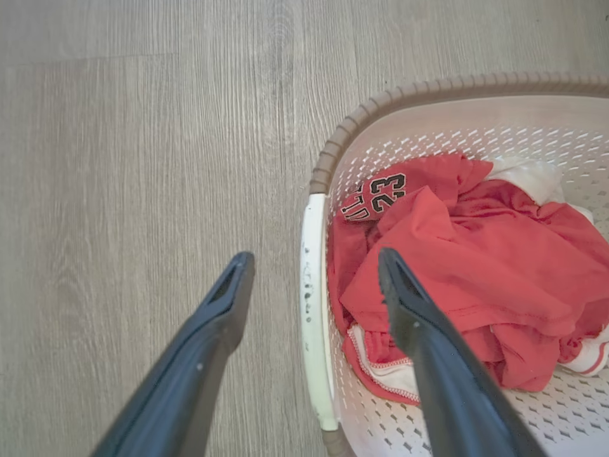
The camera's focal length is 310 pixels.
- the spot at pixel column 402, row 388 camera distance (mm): 251
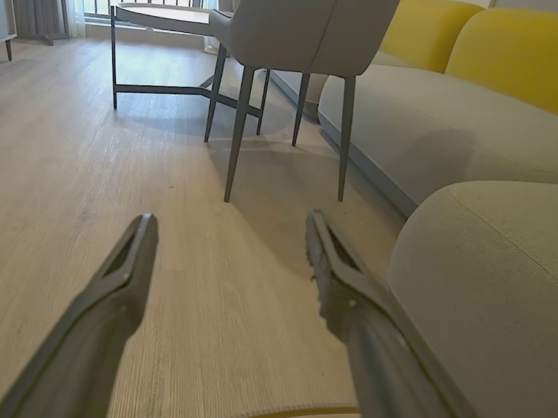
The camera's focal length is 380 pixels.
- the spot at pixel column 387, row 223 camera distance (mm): 1240
